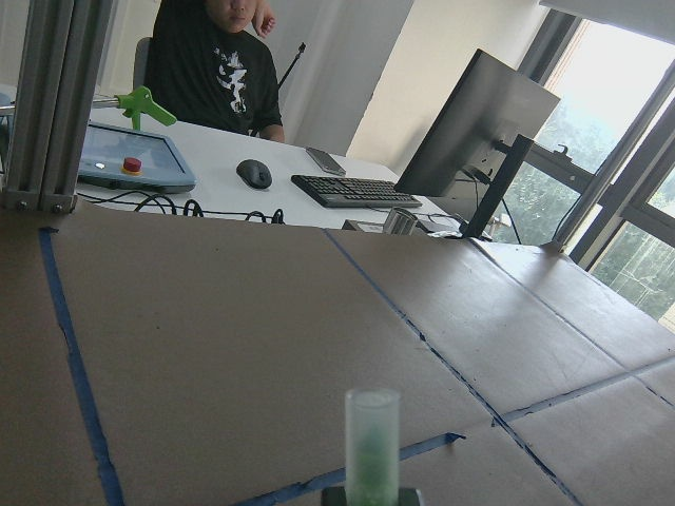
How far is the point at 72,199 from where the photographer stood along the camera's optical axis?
1.739 ft

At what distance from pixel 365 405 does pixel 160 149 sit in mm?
970

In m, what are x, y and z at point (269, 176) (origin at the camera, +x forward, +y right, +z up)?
(1.138, -0.159, 0.184)

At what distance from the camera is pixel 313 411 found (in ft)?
1.44

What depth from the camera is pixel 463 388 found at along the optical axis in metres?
0.57

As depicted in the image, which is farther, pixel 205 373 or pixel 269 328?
pixel 269 328

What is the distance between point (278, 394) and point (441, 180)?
0.79 metres

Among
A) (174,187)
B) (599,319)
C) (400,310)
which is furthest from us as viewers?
(599,319)

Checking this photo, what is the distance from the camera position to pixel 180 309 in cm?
48.5

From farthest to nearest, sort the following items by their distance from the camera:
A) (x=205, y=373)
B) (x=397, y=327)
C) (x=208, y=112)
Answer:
(x=208, y=112), (x=397, y=327), (x=205, y=373)

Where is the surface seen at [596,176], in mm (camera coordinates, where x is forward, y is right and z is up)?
(1215, 640, 196)

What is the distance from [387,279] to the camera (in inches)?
29.07

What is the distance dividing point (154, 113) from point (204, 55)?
0.64m

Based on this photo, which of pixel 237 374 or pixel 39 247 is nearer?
pixel 237 374

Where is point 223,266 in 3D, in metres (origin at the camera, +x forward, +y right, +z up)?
(0.585, -0.137, -0.012)

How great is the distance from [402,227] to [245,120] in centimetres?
95.9

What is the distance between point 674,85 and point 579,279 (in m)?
0.49

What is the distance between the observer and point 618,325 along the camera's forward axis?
1000 millimetres

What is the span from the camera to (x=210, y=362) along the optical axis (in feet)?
1.44

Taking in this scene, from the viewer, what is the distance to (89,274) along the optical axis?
474 millimetres

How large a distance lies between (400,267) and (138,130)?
628mm

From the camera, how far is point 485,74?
966 millimetres
